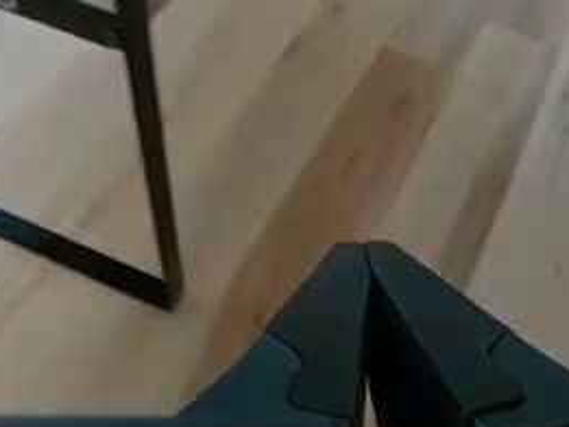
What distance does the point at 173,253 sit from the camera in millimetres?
256

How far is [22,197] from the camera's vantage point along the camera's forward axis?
31.1 cm

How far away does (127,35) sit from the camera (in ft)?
0.56

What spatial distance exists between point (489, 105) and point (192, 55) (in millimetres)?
154

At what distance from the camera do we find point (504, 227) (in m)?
0.31

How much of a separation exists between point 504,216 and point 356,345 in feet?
0.84

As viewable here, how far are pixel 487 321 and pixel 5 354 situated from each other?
0.766 feet

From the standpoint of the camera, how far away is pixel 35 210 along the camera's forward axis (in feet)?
1.01

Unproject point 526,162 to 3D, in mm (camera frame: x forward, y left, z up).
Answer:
(330, -115, 25)

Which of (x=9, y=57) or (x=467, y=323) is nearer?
(x=467, y=323)

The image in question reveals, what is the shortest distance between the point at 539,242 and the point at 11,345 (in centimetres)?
21.8

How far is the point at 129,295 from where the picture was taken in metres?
0.28

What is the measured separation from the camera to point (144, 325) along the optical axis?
27.8 cm

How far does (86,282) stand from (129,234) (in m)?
0.03

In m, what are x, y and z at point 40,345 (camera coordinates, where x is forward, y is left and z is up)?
(0.273, 0.092, -0.049)

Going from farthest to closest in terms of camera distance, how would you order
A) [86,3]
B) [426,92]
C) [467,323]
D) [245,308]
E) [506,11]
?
[506,11] > [426,92] > [245,308] > [86,3] > [467,323]

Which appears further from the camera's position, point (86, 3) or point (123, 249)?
point (123, 249)

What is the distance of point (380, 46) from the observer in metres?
0.37

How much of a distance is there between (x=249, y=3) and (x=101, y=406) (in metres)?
0.23

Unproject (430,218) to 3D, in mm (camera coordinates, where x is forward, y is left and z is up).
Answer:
(310, -64, -2)

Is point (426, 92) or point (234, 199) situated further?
point (426, 92)

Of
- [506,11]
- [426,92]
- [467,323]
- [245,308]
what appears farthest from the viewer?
[506,11]

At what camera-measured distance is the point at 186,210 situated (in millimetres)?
310
